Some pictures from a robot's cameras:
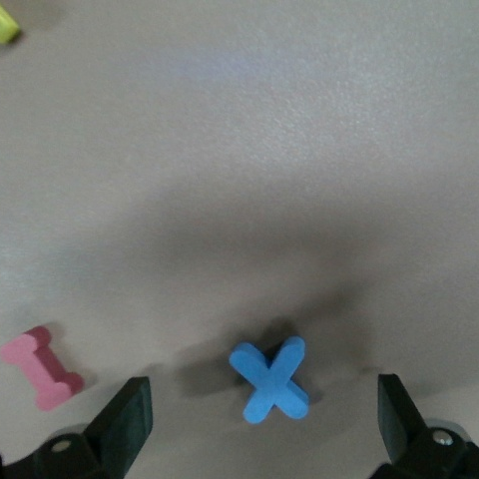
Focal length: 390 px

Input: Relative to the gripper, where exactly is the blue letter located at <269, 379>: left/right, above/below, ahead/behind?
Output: right: 0.1 inches, then up: 0.3 inches, then back: 0.6 inches
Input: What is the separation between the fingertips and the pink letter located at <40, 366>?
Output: roughly 3.5 inches
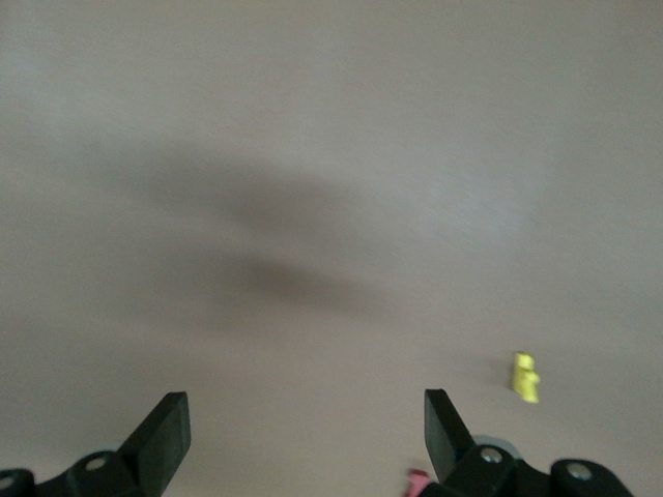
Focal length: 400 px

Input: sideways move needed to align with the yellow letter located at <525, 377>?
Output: right: 6.7 inches
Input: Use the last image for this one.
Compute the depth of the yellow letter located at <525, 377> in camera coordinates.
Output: roughly 12.9 inches
